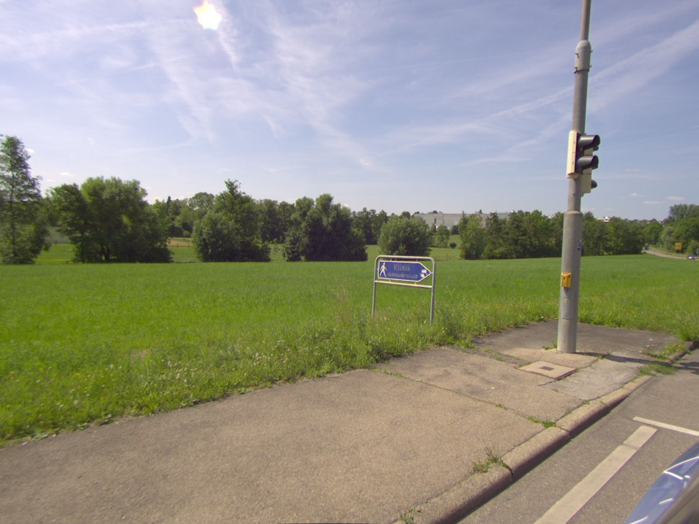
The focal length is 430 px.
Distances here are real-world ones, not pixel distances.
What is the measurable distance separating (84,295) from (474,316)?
13.4 m

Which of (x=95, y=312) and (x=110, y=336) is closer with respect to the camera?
(x=110, y=336)

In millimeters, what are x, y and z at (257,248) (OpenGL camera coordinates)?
(-16411, 2260, -76149)

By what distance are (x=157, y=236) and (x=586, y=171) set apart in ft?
222

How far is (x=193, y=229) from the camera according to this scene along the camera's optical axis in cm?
7039

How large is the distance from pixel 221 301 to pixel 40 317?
4655mm

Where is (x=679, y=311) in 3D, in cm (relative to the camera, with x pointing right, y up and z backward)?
(623, -91, -852)

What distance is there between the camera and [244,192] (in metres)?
74.6

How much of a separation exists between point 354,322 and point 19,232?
66760 millimetres

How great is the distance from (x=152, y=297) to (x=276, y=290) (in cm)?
430

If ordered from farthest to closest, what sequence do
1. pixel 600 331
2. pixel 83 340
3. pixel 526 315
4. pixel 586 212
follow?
pixel 526 315 → pixel 600 331 → pixel 83 340 → pixel 586 212

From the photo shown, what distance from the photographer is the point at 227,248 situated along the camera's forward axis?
72.0 metres

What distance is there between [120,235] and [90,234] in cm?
462

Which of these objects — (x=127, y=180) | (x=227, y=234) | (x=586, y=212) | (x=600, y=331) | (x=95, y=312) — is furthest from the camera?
(x=227, y=234)

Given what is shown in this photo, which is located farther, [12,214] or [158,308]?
[12,214]

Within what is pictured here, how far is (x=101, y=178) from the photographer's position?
59425 millimetres

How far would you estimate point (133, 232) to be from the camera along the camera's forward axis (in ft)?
207

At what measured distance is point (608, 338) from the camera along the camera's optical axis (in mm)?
7515

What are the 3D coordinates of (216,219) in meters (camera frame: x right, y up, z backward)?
(-22.34, 6.80, -71.55)

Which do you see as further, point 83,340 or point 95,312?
point 95,312

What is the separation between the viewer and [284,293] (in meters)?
14.8

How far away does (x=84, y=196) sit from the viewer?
56.1 metres

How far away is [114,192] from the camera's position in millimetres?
58641
